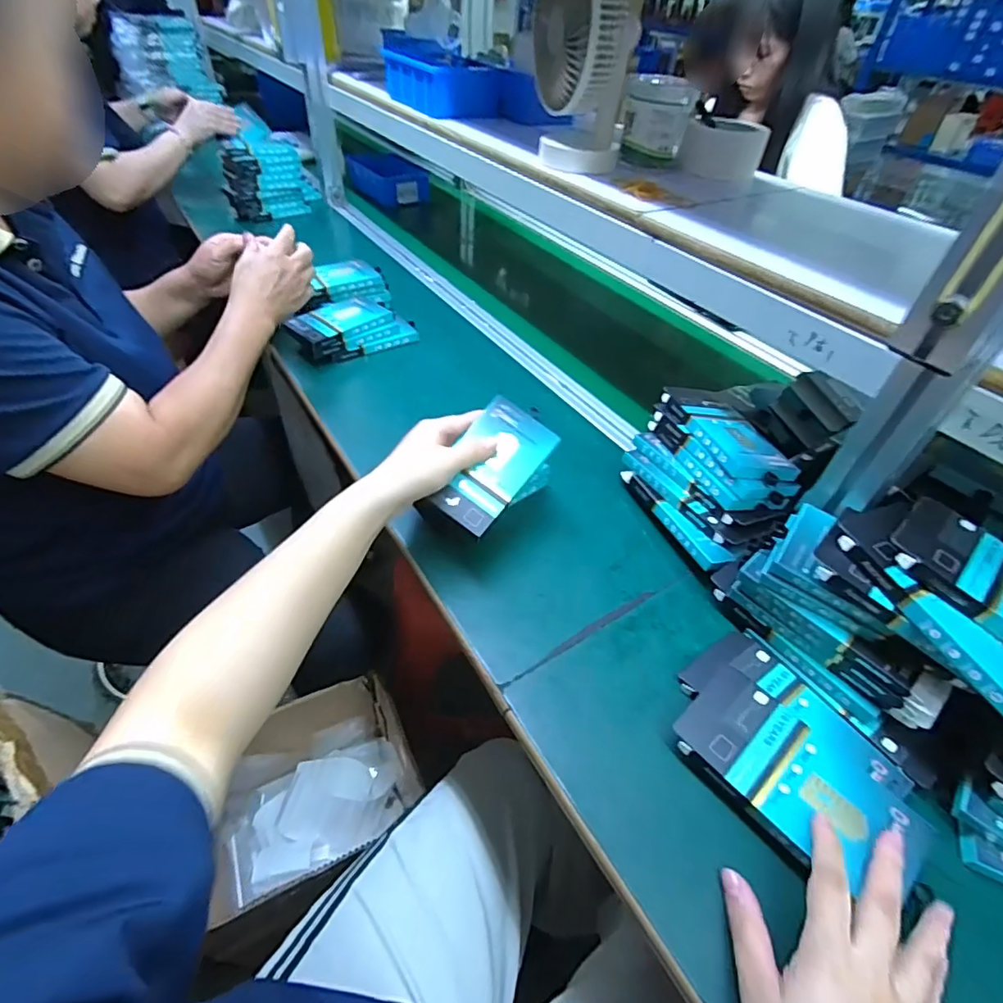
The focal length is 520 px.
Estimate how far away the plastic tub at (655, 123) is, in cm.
65.9
